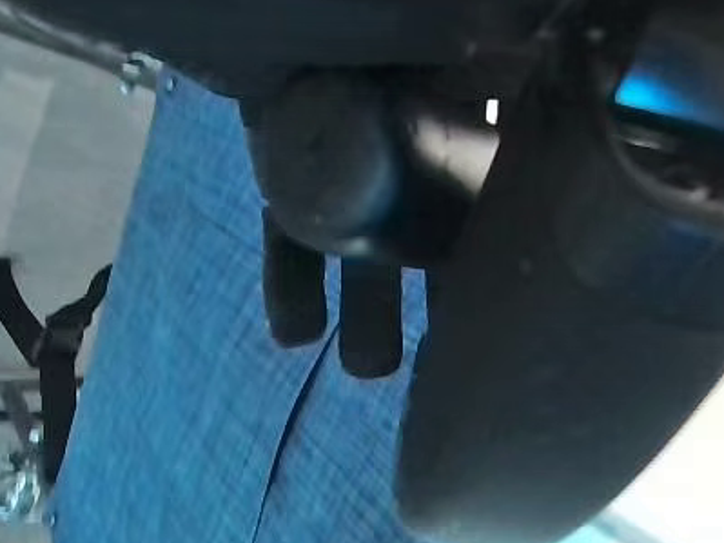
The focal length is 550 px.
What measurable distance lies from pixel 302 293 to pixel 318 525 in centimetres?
15.1

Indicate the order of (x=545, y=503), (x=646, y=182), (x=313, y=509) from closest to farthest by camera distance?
(x=646, y=182) < (x=545, y=503) < (x=313, y=509)

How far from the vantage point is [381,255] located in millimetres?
68

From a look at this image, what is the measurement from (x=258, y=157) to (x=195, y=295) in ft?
0.906

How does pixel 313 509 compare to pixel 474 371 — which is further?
pixel 313 509

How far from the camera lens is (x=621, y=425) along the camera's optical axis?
5.1cm

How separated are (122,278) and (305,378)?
0.636 feet

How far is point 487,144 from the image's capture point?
0.216 ft

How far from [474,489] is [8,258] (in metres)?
0.771

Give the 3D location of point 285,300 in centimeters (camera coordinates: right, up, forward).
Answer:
(-1.6, -0.6, 12.4)

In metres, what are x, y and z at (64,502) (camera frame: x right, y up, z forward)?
(-0.198, -0.156, 0.395)

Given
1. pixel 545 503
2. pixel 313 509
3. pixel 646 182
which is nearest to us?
pixel 646 182

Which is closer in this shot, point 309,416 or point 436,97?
point 436,97

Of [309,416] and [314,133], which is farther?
[309,416]

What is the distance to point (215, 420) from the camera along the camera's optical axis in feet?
0.959

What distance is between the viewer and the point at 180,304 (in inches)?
13.25

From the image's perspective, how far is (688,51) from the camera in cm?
4.2

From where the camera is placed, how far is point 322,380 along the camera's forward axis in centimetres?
25.7

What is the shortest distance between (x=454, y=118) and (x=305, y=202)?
0.020 meters

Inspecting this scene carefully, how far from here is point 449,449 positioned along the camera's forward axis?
6.0 cm

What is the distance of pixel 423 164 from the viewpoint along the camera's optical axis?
0.060 metres

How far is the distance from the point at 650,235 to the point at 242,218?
295 mm

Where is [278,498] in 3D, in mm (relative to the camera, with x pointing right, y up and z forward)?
(-37, -103, 254)
